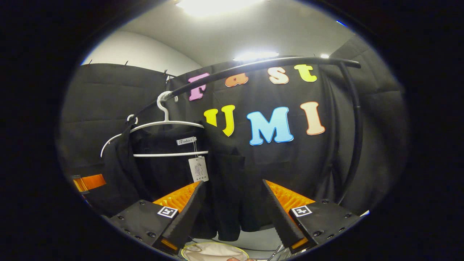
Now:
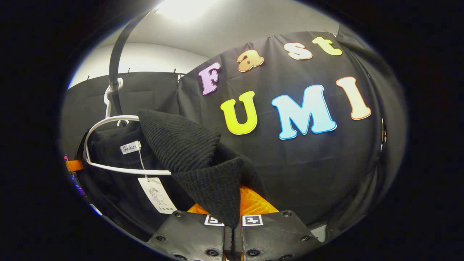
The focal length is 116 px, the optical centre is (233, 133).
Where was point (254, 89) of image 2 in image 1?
[235, 103]
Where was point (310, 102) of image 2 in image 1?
[276, 119]
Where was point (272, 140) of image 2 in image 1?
[244, 145]
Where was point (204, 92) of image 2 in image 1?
[190, 98]
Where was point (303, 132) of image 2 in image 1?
[268, 140]
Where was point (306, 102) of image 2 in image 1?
[273, 119]
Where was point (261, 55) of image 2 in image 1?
[247, 75]
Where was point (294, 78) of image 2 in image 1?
[268, 99]
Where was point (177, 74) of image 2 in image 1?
[167, 75]
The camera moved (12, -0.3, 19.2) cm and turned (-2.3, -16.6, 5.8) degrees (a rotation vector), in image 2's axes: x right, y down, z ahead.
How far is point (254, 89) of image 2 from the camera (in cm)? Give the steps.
Match in image 1: (235, 103)
Lens distortion: too large to triangulate
Depth by eye ≈ 74.7 cm
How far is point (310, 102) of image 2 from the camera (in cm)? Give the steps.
Match in image 1: (276, 119)
Lens distortion: too large to triangulate
Depth by eye ≈ 52.9 cm
